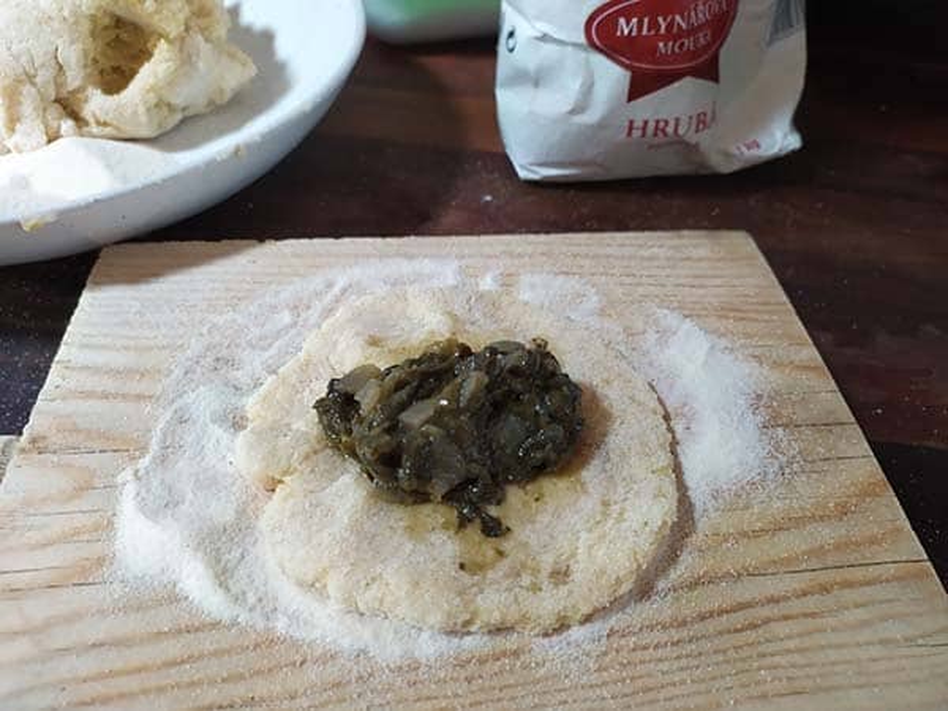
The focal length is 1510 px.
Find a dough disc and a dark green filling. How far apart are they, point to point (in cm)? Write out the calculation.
Dough disc: at (424, 539), depth ≈ 46.8 cm
Dark green filling: at (457, 424), depth ≈ 47.7 cm
Difference across the image ≈ 3.7 cm
Depth difference = 47.7 − 46.8 = 0.9 cm
Total distance = √(difference across the image² + depth difference²) = √(3.7² + 0.9²) = 3.8 cm
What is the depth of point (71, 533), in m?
0.47
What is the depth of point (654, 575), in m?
0.47
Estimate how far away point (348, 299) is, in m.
0.56
